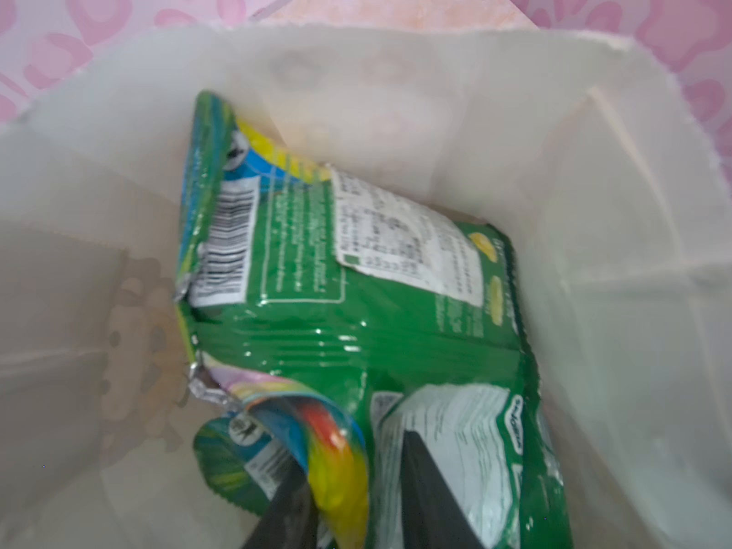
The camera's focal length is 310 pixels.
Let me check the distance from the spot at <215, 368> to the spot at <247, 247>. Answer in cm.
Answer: That's roughly 3 centimetres.
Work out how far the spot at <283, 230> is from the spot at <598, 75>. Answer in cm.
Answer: 9 centimetres
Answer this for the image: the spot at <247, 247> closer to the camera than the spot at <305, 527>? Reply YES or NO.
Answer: NO.
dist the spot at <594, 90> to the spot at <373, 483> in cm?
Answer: ~11 centimetres
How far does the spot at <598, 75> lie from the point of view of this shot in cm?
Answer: I'd say 7 centimetres.
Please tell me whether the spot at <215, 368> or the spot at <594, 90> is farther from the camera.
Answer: The spot at <215, 368>, I'd say.
